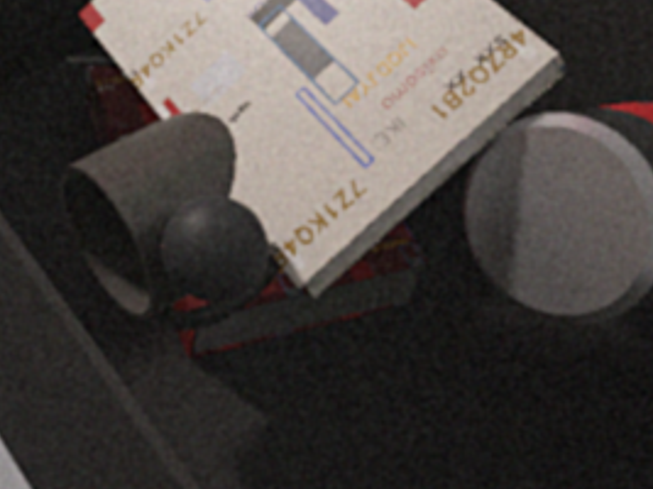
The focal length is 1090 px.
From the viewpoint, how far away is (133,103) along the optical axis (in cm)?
58.6

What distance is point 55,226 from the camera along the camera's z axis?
1.870 feet

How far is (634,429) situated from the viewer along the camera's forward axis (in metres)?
0.567

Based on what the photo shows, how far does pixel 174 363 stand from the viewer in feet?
1.760

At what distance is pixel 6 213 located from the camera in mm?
568

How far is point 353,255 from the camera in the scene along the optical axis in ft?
1.406

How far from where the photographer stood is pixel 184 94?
0.461 m
